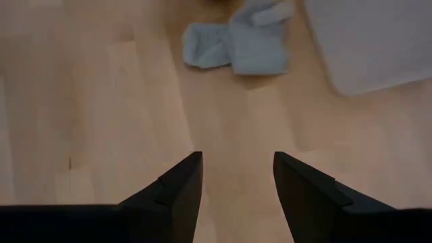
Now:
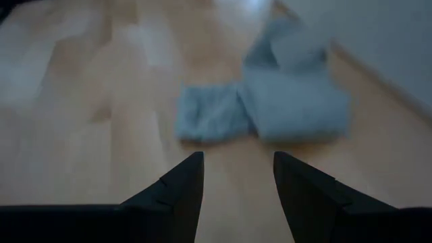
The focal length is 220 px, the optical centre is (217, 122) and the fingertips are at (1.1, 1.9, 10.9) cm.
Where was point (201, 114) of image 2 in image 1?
[199, 48]
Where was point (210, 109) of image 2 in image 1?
[206, 46]
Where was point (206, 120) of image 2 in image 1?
[203, 56]
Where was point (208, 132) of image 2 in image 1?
[204, 64]
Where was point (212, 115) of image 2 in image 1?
[208, 53]
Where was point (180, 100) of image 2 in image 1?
[185, 35]
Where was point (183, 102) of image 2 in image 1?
[187, 38]
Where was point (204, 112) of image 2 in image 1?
[201, 47]
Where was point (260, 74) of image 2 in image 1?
[242, 29]
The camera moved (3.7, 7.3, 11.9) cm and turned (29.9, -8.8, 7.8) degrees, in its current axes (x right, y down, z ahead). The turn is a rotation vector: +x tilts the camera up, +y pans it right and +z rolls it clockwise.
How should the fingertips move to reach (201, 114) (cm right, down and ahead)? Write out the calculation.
Same point in image 1: (199, 48)
Lens distortion: small
Without the rotation = (199, 48) rotated by (-29.9, 8.8, -7.8) degrees = (232, 167)
Disparity in y = 167 − 114 = 53 px
Pixels from centre = 167 − 122 = 45 px
Depth = (focal length × move down − pixels from centre × move ahead) ÷ disparity = (220 × 7.3 − 45 × 11.9) ÷ 53 = (1606 − 535.5) ÷ 53 = 1070.5 ÷ 53 = 20.2 cm
Right of the camera = (x − centre x) × depth ÷ focal length = (201 − 217) × 20.2 ÷ 220 = -1.5 cm
Down from the camera = (y − centre y) × depth ÷ focal length = (114 − 122) × 20.2 ÷ 220 = -0.7 cm
From the fingertips = (right, down, depth) − fingertips = (-1.5, -0.7, 20.2) − (1.1, 1.9, 10.9) = (-2.6, -2.6, 9.3) cm
Would the fingertips close on that exact spot? no
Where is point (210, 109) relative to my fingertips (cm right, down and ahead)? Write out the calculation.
Same point in image 1: (206, 46)
Lens distortion: small
Without the rotation = (206, 46) rotated by (-29.9, 8.8, -7.8) degrees = (238, 164)
Disparity in y = 164 − 109 = 55 px
Pixels from centre = 164 − 122 = 42 px
Depth = (focal length × move down − pixels from centre × move ahead) ÷ disparity = (220 × 7.3 − 42 × 11.9) ÷ 55 = (1606 − 499.8) ÷ 55 = 1106.2 ÷ 55 = 20.1 cm
Right of the camera = (x − centre x) × depth ÷ focal length = (210 − 217) × 20.1 ÷ 220 = -0.6 cm
Down from the camera = (y − centre y) × depth ÷ focal length = (109 − 122) × 20.1 ÷ 220 = -1.2 cm
From the fingertips = (right, down, depth) − fingertips = (-0.6, -1.2, 20.1) − (1.1, 1.9, 10.9) = (-1.7, -3.1, 9.2) cm
Would the fingertips close on that exact spot? no
